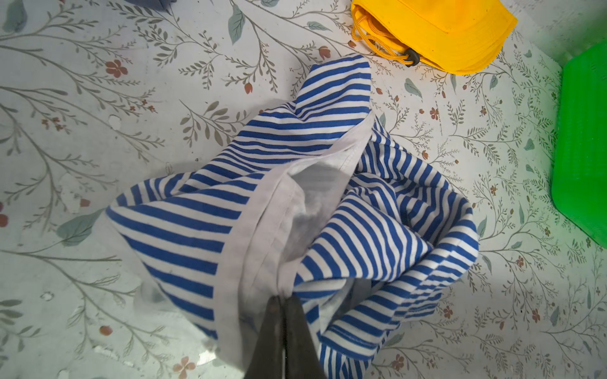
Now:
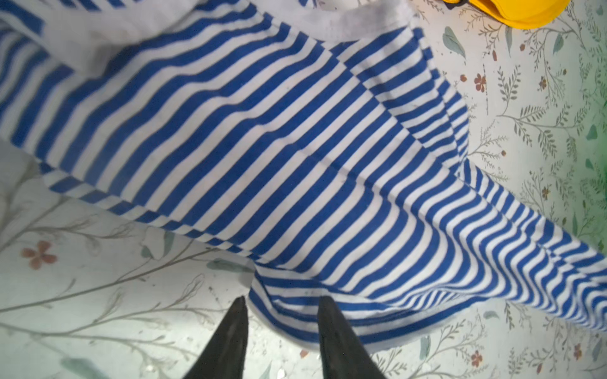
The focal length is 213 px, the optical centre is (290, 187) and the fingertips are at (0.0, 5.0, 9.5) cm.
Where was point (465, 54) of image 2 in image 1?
[421, 95]
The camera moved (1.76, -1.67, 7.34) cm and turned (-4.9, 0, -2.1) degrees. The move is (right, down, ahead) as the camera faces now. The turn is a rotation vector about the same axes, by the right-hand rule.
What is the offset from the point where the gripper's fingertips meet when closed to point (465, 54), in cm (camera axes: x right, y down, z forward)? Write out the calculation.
In image 1: (421, 95)
Lens distortion: small
Corrected for the turn = (421, 95) rotated by (4.9, 0, 2.1) degrees = (430, 78)
Disparity in x = 430 - 465 = -35 px
Pixels from centre = 430 - 290 = 140 px
Depth = (focal length × move right - pixels from centre × move ahead) / disparity = (213 × 1.76 - 140 × 7.34) / (-35) = (374.88 - 1027.6) / (-35) = -652.72 / (-35) = 18.6 cm
Right of the camera ≈ 15.4 cm
Down from the camera ≈ -10.9 cm
From the fingertips = (right, down, depth) - fingertips = (15.4, -10.9, 18.6) - (0.0, 5.0, 9.5) = (15.4, -15.9, 9.1) cm
Between the fingers? no
